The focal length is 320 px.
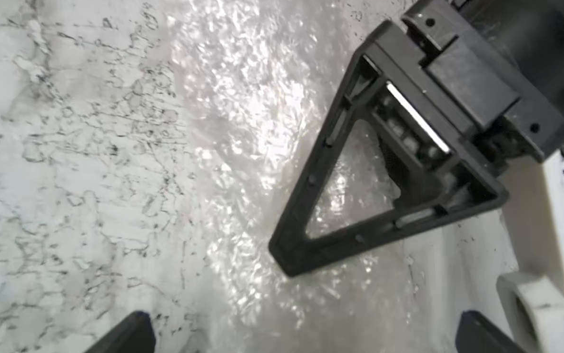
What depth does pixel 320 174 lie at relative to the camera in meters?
0.128

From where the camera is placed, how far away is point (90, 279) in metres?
0.149

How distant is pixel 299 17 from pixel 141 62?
10.6 cm

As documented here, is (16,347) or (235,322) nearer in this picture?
(16,347)

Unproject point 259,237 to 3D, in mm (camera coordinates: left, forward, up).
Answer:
(12, 182, -31)

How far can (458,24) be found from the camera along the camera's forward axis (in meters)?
0.112

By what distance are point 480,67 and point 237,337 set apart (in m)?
0.159

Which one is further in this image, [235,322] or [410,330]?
[410,330]

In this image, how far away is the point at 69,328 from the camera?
0.471 feet

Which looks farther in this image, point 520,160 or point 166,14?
point 166,14

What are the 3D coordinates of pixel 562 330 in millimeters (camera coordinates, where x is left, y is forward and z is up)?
(-104, 114, -53)

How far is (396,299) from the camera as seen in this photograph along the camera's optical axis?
21.7cm

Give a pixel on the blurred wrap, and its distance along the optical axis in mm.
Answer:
(246, 73), 191 mm

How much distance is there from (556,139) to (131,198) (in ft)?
0.575

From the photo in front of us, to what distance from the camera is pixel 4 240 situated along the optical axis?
0.139 m

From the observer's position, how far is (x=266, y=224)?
0.606ft

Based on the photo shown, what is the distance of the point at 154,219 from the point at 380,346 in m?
0.155

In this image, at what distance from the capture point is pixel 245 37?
19.4cm
